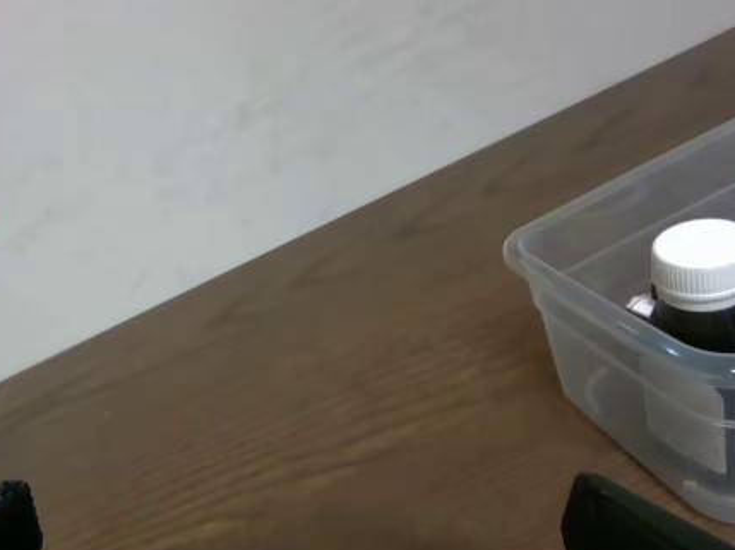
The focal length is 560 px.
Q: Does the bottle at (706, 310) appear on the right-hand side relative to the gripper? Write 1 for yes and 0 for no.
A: 1
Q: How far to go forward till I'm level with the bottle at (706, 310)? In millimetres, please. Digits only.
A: 106
